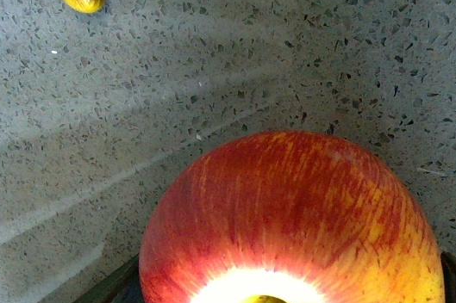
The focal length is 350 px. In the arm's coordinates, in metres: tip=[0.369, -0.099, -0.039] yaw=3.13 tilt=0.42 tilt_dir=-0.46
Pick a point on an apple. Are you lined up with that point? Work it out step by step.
Apple: at (291, 270)
Where the gripper would land: (291, 261)
Offset right in the image ≈ 0.010 m
Offset up in the image ≈ 0.020 m (measured parallel to the ground, though from here the point appears below the landing spot)
Image right, in the arm's axes = (cos(yaw), sin(yaw)) = (cos(3.13), sin(3.13)) = (-1.000, 0.012)
Image up, in the arm's axes = (-sin(yaw), cos(yaw)) = (-0.012, -1.000)
Move = offset right × image right + offset up × image up = 0.010 × (-1.000, 0.012) + 0.020 × (-0.012, -1.000) = (-0.010, -0.020) m
Target = tip + move = (0.369, -0.099) + (-0.010, -0.020) = (0.359, -0.119) m
Length of the move = √((-0.010)² + (-0.020)²) = 0.022 m
Lined up (within 0.02 m)? 0.022 ≥ 0.02, so no
